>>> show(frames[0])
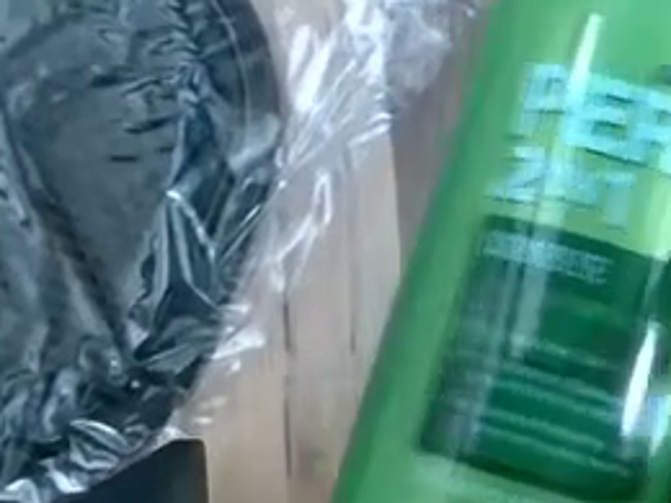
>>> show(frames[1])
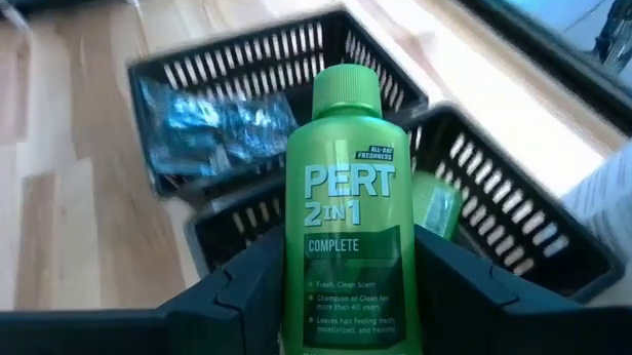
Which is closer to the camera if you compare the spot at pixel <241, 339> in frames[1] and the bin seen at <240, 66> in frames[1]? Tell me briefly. Going with the spot at pixel <241, 339> in frames[1].
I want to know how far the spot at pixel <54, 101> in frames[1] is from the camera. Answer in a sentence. The depth is 269 millimeters.
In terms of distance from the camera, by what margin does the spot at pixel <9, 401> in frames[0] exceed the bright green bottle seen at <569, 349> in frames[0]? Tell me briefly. 25 millimeters, approximately.
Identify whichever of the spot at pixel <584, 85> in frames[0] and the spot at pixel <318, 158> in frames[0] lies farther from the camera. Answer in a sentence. I think the spot at pixel <318, 158> in frames[0].
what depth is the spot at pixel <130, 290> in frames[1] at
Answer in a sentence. It's about 185 millimeters away.
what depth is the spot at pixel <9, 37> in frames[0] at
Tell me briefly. Approximately 130 millimeters.
